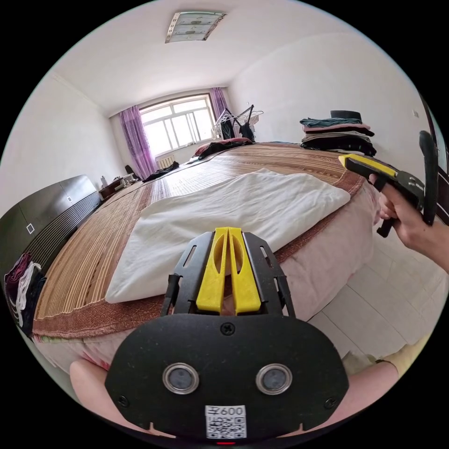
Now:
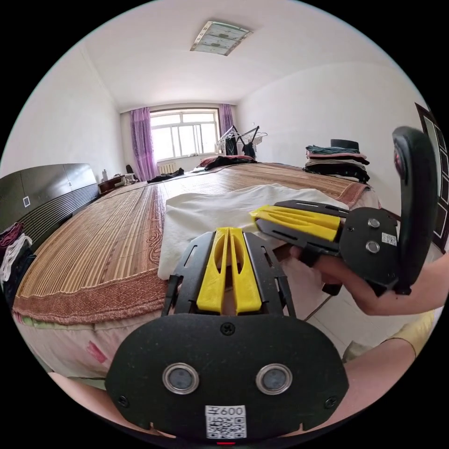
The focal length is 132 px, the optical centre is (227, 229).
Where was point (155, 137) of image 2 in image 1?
[148, 133]
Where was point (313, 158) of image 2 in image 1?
[310, 132]
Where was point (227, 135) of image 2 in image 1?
[221, 119]
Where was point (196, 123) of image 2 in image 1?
[189, 112]
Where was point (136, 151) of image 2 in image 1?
[132, 151]
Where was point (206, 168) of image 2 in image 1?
[199, 157]
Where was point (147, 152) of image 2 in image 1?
[143, 149]
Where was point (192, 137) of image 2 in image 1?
[187, 126]
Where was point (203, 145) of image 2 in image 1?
[199, 132]
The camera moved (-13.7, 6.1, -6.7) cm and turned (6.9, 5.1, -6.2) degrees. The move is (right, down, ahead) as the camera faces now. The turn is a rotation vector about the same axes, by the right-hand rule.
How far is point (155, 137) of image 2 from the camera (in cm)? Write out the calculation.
In image 1: (148, 133)
Lens distortion: too large to triangulate
Depth by eye ~ 414.1 cm
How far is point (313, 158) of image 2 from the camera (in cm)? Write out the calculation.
In image 1: (310, 132)
Lens distortion: too large to triangulate
Depth by eye ~ 95.9 cm
